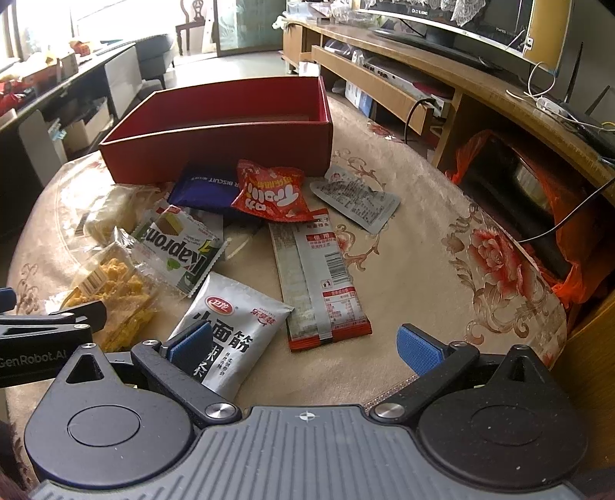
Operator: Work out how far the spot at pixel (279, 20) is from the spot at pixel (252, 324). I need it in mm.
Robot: About 2075 millimetres.
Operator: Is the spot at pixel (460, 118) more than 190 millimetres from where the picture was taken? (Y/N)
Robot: Y.
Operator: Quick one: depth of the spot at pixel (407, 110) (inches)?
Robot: About 17.7 inches.
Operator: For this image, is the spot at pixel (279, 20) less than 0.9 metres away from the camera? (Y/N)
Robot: N.
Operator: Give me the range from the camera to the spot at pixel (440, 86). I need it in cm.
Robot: About 44.7 centimetres.
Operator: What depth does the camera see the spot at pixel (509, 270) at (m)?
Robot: About 0.244 metres.
